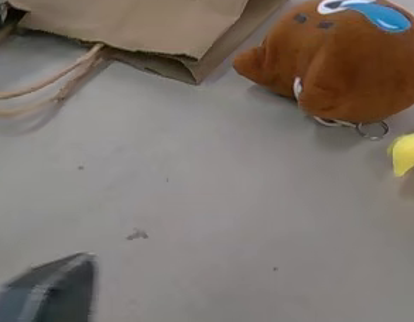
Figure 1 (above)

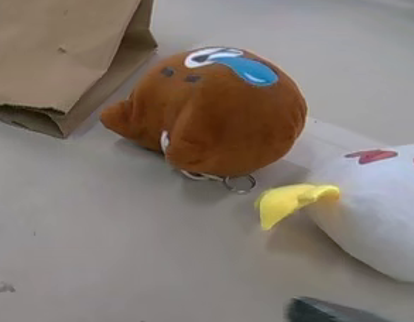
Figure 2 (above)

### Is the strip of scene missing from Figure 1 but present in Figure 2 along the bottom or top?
top

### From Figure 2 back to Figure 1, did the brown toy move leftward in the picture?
no

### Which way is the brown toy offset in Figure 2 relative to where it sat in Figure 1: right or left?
left

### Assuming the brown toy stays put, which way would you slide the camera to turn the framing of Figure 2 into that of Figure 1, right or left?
left

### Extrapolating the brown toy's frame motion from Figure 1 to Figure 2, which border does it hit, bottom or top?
bottom

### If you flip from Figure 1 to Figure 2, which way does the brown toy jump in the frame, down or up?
down

